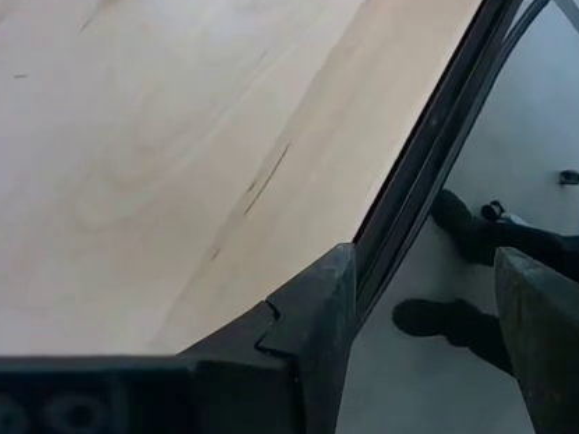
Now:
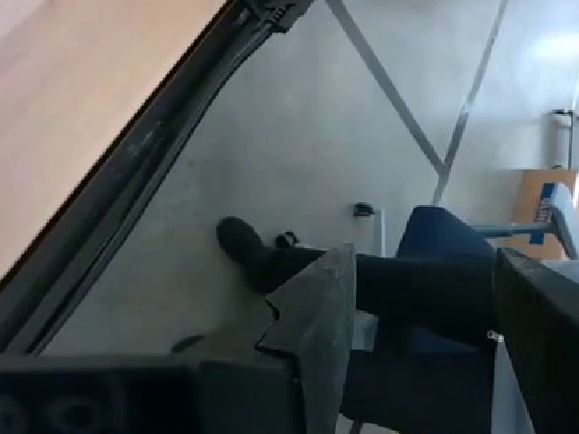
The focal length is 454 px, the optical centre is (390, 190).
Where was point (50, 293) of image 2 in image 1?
[383, 253]
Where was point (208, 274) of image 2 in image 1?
[423, 242]
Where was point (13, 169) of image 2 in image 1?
[355, 146]
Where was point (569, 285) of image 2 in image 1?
on the gripper
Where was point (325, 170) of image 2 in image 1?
[529, 138]
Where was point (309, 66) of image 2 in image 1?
hidden
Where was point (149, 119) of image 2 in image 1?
[445, 92]
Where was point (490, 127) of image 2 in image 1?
out of view
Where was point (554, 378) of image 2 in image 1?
on the gripper
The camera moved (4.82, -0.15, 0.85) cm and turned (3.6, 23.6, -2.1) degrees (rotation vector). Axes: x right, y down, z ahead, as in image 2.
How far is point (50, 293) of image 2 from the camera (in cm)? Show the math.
Match in image 1: (383, 253)
Lens distortion: small
With the camera's turn undone = (383, 253) rotated by (-3.6, -23.6, 2.1) degrees = (179, 287)
Disparity in x = 179 − 50 = 129 px
Pixels from centre = 179 − 390 = -211 px
Depth = (focal length × move right − pixels from centre × move ahead) ÷ disparity = (454 × 4.82 − (-211) × 0.85) ÷ 129 = (2188.28 − (-179.35)) ÷ 129 = 2367.63 ÷ 129 = 18.4 cm
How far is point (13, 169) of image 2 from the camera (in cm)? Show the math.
Match in image 1: (355, 146)
Lens distortion: too large to triangulate
Estimated depth ≈ 16.6 cm
